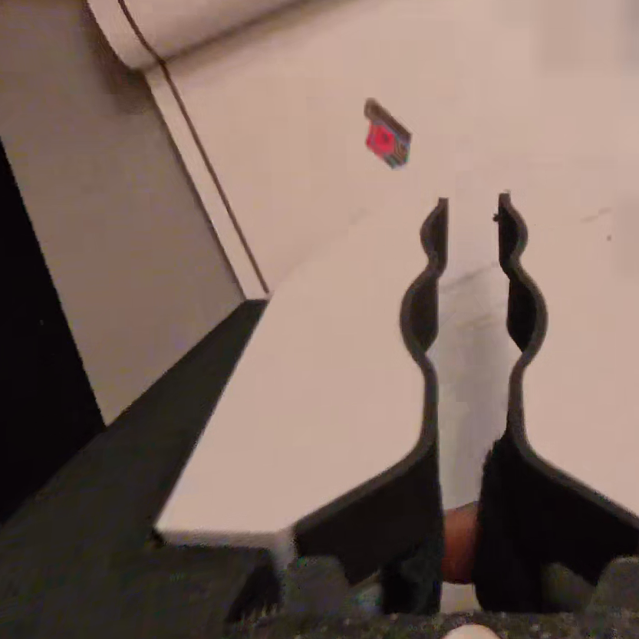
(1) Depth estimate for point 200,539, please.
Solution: 72 mm
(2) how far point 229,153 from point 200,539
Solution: 129 mm
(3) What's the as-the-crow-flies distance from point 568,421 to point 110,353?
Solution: 143 mm
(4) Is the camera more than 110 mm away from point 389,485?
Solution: no
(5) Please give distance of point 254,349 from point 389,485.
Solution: 30 mm
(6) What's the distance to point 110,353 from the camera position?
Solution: 189 mm
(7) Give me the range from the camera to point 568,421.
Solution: 72 mm
